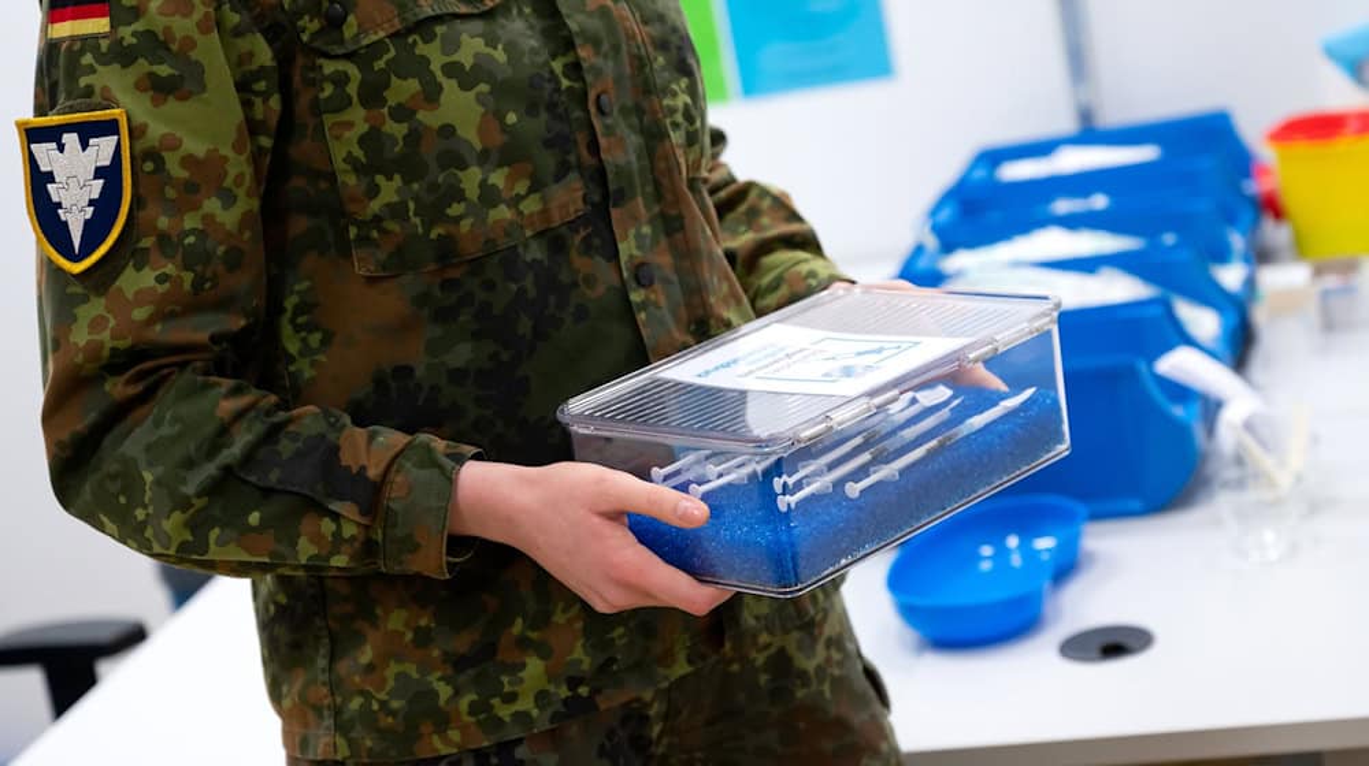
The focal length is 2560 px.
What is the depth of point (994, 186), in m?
2.475
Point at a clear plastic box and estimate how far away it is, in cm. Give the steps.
Pixel: (833, 427)
Edge pixels: (582, 460), (1058, 374)
Size in the image = √((1058 − 582)² + (460 − 374)²) = 484 px
True size ≈ 25.7 cm
Distance = focal length × true size / size in the image = 2560 × 25.7 / 484 = 135.9 cm
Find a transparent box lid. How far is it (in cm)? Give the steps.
Pixel: (808, 370)
Edge pixels: (570, 427), (1058, 308)
Size in the image = √((1058 − 570)² + (427 − 308)²) = 502 px
True size ≈ 27.0 cm
Distance = focal length × true size / size in the image = 2560 × 27.0 / 502 = 137.7 cm
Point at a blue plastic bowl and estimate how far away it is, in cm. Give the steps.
Pixel: (986, 569)
Edge pixels: (902, 617), (1087, 512)
Size in the image = √((1087 − 902)² + (617 − 512)²) = 213 px
True size ≈ 15.4 cm
Distance = focal length × true size / size in the image = 2560 × 15.4 / 213 = 185.1 cm
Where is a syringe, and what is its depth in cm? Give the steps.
Pixel: (937, 443)
Edge pixels: (846, 494), (1035, 390)
Size in the image = √((1035 − 846)² + (494 − 390)²) = 216 px
True size ≈ 11.6 cm
Distance = focal length × true size / size in the image = 2560 × 11.6 / 216 = 137.5 cm
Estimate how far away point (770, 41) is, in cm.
272.9
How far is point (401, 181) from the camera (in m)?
1.349
